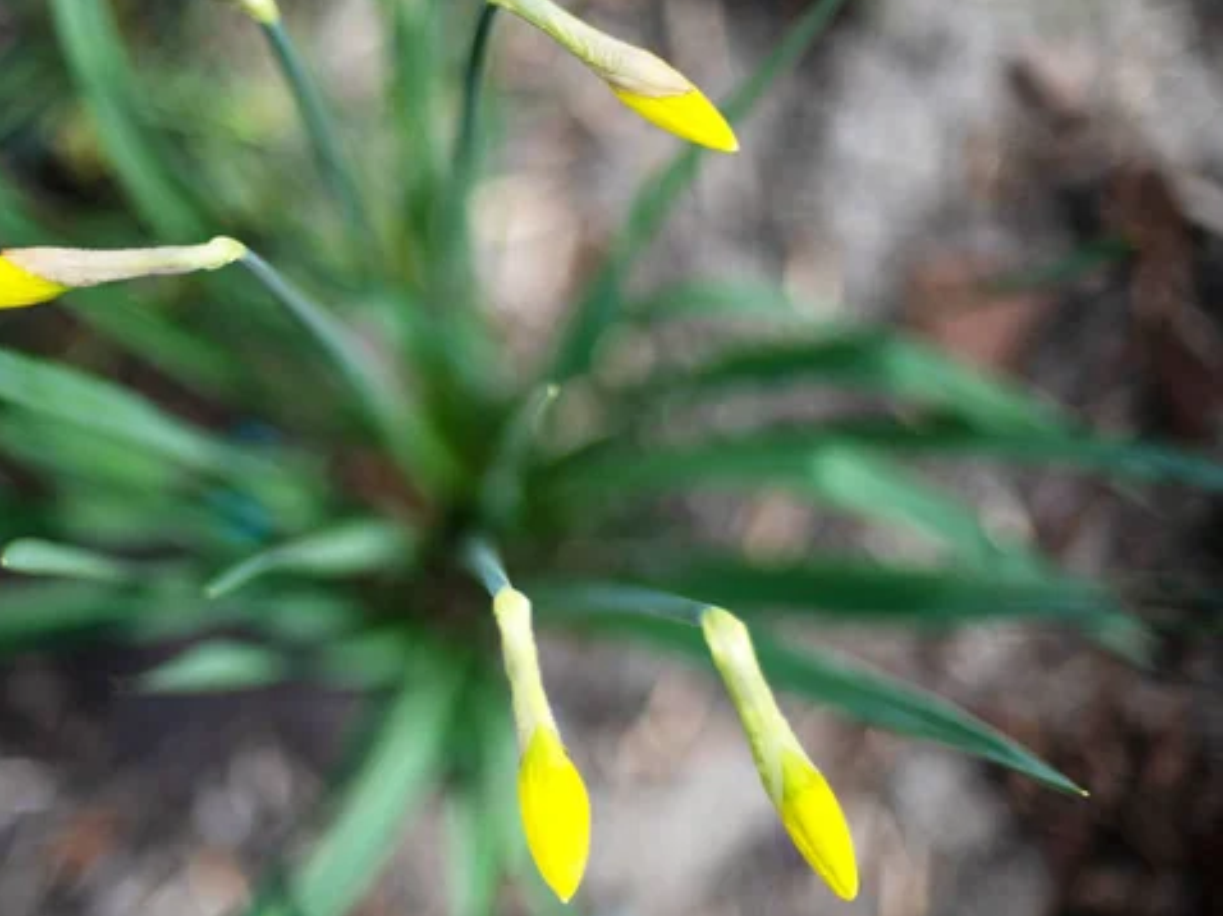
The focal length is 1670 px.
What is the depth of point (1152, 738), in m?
0.498
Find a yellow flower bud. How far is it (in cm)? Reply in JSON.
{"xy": [72, 272], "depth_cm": 26.9}
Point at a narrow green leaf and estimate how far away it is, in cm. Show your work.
Pixel: (840, 592)
Edges: (528, 587), (1116, 602)
Apparent size = √((1116 − 528)² + (602 − 587)²) = 588 px
Physical size ≈ 13.1 cm
Depth = focal length × physical size ÷ apparent size = 1670 × 13.1 ÷ 588 = 37.2 cm
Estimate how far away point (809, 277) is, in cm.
52.9
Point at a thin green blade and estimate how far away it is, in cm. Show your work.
Pixel: (840, 687)
Edges: (564, 620), (1080, 789)
Apparent size = √((1080 − 564)² + (789 − 620)²) = 543 px
Physical size ≈ 11.2 cm
Depth = focal length × physical size ÷ apparent size = 1670 × 11.2 ÷ 543 = 34.4 cm
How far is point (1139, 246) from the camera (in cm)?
51.0
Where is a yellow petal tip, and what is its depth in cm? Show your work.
Pixel: (553, 812)
Edges: (541, 727), (566, 901)
Apparent size = √((566 − 541)² + (901 − 727)²) = 176 px
Physical size ≈ 2.8 cm
Depth = focal length × physical size ÷ apparent size = 1670 × 2.8 ÷ 176 = 26.6 cm
